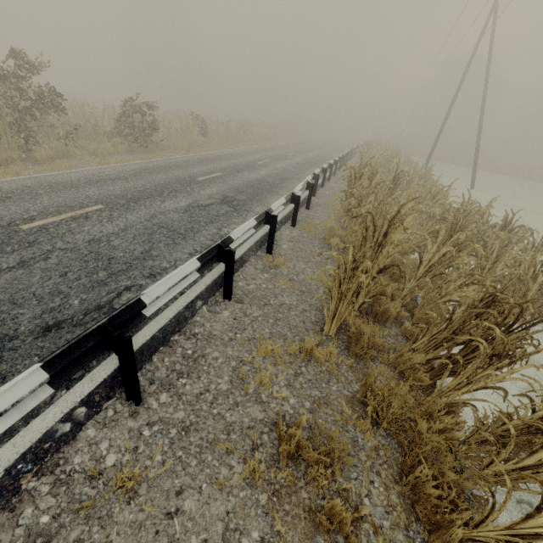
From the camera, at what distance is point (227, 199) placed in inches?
331

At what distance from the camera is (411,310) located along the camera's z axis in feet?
16.9

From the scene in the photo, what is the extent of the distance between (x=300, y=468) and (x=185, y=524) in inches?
40.1

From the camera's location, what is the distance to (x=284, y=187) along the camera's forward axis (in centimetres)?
1112

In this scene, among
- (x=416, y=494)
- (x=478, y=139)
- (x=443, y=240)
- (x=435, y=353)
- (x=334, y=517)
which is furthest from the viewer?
(x=478, y=139)

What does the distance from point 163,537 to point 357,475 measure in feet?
5.46

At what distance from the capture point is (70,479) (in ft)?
7.10

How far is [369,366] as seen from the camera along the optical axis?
3.67m

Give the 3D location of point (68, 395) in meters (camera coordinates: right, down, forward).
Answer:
(-1.94, 1.19, 2.60)

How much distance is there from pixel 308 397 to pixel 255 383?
0.63 meters

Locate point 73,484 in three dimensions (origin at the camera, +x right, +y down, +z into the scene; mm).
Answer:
(-1562, 1682, 2141)

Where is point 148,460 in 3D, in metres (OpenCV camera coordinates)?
(-1.08, 1.65, 2.37)

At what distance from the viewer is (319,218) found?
8.89 metres

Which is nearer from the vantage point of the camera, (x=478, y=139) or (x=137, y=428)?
(x=137, y=428)

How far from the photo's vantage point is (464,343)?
3.51 m

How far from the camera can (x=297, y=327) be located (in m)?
4.13

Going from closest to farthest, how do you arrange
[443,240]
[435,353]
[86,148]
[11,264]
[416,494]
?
[416,494]
[435,353]
[11,264]
[443,240]
[86,148]

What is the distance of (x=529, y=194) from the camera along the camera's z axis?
88.5ft

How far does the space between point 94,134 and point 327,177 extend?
1238 cm

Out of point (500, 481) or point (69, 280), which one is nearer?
point (500, 481)

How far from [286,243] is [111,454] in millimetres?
5275

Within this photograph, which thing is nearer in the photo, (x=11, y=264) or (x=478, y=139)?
(x=11, y=264)
